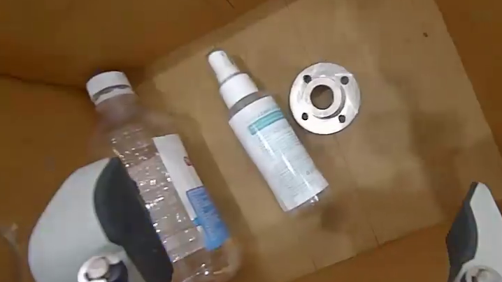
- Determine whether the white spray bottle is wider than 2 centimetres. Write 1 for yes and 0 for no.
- 1
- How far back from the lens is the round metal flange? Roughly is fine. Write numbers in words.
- twenty-seven centimetres
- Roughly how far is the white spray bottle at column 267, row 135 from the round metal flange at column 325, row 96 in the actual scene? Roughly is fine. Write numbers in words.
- six centimetres
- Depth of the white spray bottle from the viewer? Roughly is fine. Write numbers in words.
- twenty-four centimetres
